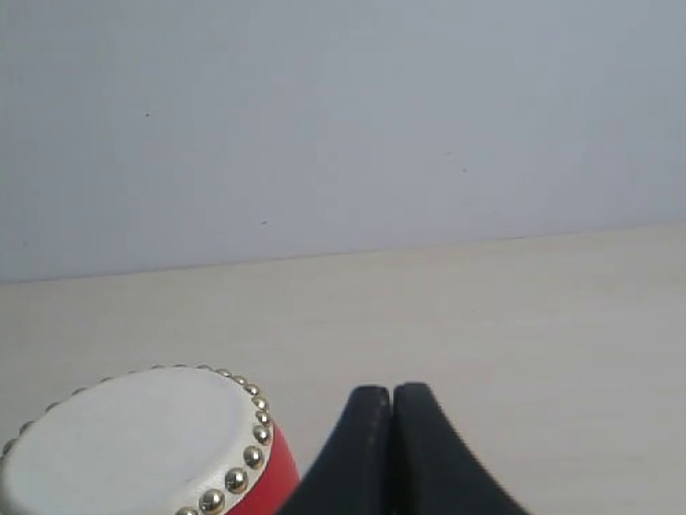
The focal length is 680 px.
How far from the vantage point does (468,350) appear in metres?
0.52

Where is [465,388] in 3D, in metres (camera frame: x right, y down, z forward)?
(0.087, 0.093, 0.479)

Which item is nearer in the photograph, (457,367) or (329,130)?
(457,367)

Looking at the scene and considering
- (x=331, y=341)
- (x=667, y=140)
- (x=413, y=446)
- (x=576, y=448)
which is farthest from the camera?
(x=667, y=140)

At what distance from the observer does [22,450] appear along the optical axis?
0.30 metres

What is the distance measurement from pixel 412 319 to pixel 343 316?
61 mm

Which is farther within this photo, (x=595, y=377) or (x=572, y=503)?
(x=595, y=377)

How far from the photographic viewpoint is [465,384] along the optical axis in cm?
48.4

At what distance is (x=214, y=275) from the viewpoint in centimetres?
69.8

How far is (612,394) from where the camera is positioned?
0.46 metres

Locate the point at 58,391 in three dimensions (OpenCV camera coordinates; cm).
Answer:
(-21.6, 10.2, 53.8)

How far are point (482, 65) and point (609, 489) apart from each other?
0.38 meters

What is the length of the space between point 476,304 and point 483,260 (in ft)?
0.29

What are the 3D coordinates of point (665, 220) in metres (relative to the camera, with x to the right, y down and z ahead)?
(0.330, -0.038, 0.682)

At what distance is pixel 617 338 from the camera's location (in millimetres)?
514

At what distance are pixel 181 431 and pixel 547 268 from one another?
427mm

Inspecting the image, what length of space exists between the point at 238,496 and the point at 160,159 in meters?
0.45

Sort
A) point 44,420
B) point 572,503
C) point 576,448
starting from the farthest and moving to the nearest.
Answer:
point 576,448, point 572,503, point 44,420

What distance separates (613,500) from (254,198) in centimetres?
43.1

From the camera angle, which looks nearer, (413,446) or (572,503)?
(413,446)

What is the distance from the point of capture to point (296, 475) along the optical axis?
0.32 m

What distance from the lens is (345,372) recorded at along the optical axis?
0.52m

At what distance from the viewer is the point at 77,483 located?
0.908 ft
